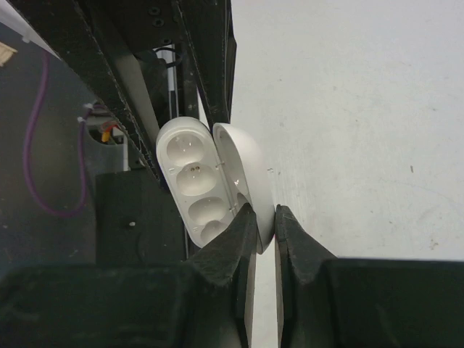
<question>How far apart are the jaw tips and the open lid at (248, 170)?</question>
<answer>The open lid at (248, 170) sits 3.0 centimeters from the gripper's fingertips.</answer>
